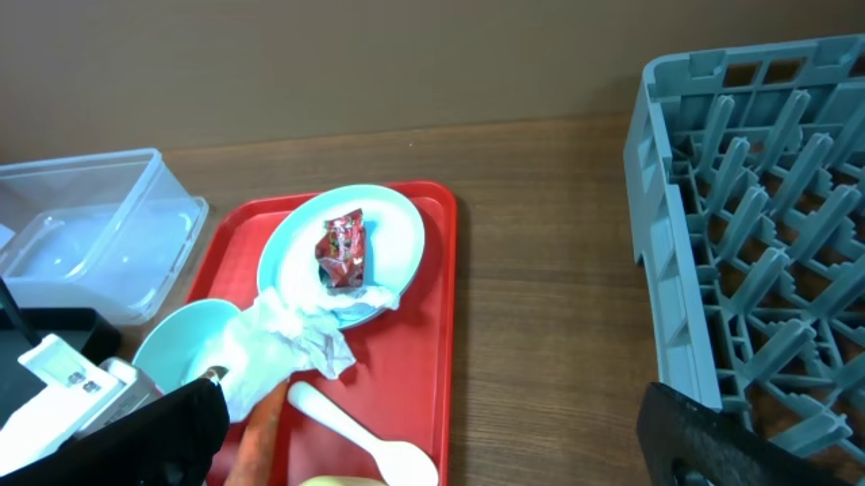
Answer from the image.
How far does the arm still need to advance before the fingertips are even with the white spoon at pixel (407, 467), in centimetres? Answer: 15.5 cm
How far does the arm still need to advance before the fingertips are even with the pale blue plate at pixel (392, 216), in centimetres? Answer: 37.7 cm
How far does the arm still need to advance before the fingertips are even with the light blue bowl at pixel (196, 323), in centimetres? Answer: 28.9 cm
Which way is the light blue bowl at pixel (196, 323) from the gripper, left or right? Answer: Left
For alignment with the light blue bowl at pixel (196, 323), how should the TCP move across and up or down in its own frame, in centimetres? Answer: Left: 23.3 cm, down: 18.3 cm
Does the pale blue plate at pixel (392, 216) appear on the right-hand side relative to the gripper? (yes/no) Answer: No
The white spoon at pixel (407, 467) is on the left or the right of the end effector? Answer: Left
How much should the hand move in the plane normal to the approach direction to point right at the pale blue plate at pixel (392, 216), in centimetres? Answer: Left: 4.2 cm, down: 10.3 cm
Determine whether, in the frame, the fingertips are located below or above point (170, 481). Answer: Above
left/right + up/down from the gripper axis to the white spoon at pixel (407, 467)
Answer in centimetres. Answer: Left: 1.7 cm, down: 21.8 cm
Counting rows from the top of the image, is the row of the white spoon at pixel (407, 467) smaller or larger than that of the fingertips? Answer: Larger
